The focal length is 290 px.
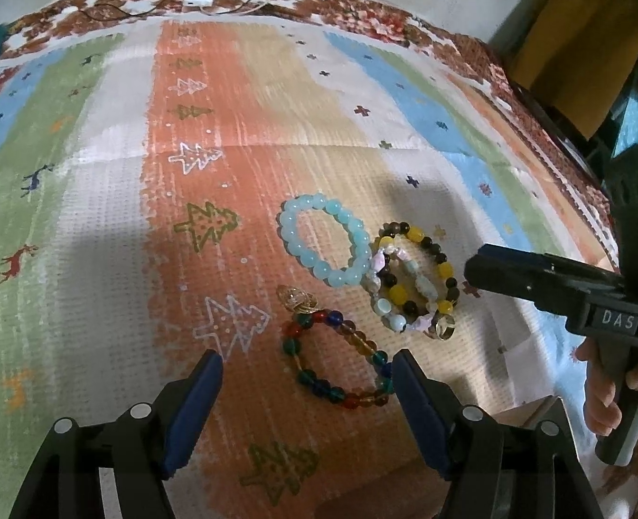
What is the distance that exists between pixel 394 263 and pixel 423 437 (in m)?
0.15

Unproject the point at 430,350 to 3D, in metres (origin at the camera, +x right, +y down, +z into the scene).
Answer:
(0.077, 0.061, 0.183)

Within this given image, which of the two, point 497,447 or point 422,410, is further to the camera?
point 422,410

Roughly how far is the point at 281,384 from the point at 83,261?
141mm

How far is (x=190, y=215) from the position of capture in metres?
0.18

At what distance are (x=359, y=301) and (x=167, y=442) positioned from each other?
145mm

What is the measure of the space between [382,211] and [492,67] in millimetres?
1096

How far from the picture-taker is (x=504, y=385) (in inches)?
7.15

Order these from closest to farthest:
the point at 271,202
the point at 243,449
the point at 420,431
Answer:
the point at 420,431 → the point at 243,449 → the point at 271,202

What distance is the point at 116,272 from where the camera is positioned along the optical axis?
0.462 feet

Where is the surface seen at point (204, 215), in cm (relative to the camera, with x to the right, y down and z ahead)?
(-7.4, -3.0, 18.0)

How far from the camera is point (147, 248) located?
0.510ft

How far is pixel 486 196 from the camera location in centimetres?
32.1

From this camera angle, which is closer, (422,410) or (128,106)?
(422,410)

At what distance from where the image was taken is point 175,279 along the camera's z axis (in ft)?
0.50

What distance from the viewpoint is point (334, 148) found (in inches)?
10.28

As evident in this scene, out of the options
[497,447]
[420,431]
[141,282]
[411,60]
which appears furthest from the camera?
[411,60]

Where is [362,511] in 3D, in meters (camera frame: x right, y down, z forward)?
(0.026, 0.137, 0.115)

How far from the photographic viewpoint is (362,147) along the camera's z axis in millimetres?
277

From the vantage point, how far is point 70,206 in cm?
14.8

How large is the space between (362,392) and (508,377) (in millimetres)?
134

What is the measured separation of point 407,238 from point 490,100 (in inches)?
33.94

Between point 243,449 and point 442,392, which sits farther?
point 243,449
